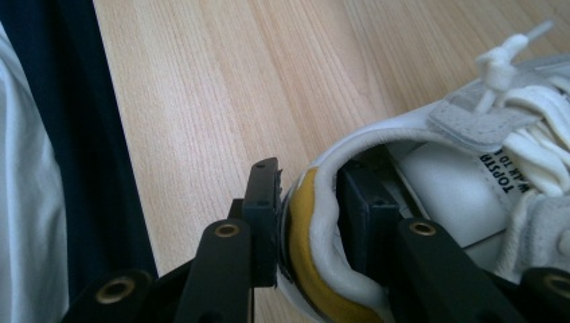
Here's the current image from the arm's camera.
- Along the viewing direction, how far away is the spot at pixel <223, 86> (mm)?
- ~153 millimeters
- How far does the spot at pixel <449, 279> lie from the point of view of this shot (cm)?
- ~5.3 centimeters
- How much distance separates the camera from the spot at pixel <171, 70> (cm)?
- ~15.7 centimeters
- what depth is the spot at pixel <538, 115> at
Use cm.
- ~8.6 centimeters
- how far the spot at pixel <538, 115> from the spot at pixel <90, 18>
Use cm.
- ~22.0 centimeters
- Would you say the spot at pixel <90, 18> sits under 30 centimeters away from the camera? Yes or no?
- yes
